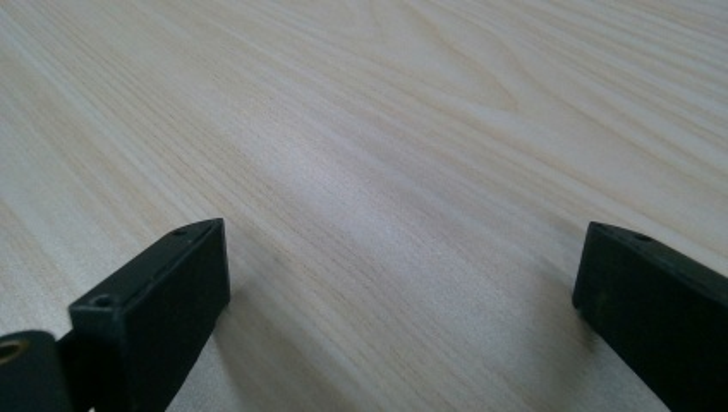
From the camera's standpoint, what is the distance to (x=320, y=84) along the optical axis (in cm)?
13.3

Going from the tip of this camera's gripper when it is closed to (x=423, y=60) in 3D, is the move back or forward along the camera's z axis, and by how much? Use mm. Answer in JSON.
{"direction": "forward", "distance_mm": 27}

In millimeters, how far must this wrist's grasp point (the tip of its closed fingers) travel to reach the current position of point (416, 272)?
17

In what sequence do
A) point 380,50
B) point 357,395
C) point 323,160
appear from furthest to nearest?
point 380,50, point 323,160, point 357,395

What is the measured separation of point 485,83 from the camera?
13.4 cm

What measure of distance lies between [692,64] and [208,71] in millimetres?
180

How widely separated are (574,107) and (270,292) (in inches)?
4.62

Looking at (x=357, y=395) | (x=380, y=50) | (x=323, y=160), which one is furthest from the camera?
(x=380, y=50)

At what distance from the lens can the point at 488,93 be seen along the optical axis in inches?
5.19

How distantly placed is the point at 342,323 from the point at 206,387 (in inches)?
1.39

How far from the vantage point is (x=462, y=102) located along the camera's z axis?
0.130 meters

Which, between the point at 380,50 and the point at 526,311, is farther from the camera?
the point at 380,50

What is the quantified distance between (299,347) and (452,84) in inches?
3.96

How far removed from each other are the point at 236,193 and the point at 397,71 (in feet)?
0.237

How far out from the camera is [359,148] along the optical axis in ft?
0.396

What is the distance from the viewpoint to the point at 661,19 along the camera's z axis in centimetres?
15.0

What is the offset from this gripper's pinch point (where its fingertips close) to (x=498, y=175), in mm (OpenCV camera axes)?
(33, -16, 4)

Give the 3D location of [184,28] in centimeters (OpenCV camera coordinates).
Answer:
(-7.1, -7.1, 14.8)

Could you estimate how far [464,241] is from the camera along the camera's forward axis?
0.347 feet

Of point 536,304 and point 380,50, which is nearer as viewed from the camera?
point 536,304

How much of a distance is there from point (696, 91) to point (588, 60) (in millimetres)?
37

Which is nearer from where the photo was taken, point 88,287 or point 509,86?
point 88,287

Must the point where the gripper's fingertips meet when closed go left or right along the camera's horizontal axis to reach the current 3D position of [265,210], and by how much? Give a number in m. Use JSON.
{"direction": "left", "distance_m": 0.038}

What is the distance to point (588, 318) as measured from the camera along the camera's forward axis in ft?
0.293

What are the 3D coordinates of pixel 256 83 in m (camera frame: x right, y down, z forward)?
(-0.038, -0.044, 0.134)

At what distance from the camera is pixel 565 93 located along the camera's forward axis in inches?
5.20

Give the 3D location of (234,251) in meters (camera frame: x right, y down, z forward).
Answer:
(-0.036, 0.013, 0.105)
